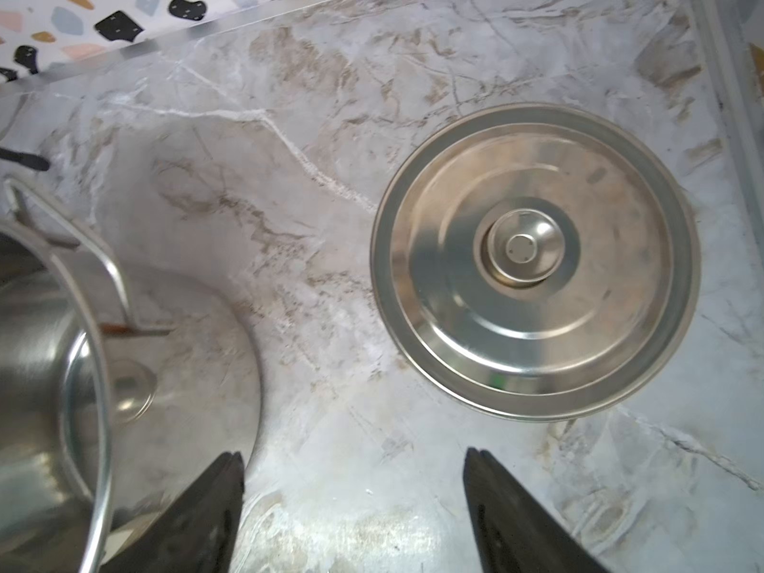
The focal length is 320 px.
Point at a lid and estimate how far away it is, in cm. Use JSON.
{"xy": [534, 255], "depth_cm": 27.4}
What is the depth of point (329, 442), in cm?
29.8
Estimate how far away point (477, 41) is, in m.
0.321
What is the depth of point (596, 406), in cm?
25.6
